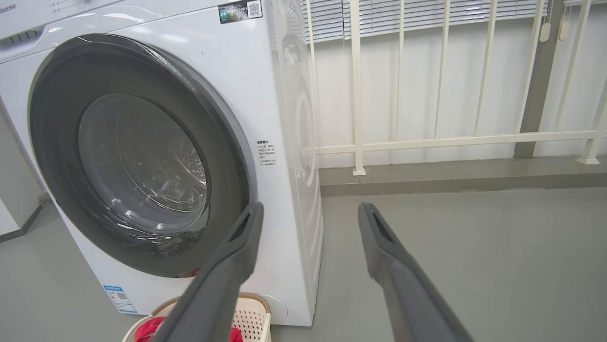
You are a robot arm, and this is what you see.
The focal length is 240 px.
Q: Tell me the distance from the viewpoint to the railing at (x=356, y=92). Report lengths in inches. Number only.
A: 45.8
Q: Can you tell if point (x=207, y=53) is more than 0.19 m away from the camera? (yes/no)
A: yes
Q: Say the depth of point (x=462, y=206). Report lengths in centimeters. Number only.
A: 106.8
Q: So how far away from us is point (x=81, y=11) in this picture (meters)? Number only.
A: 0.394
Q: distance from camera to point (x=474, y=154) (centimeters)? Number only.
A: 131.5
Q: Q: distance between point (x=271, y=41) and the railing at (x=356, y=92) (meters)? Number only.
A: 0.857
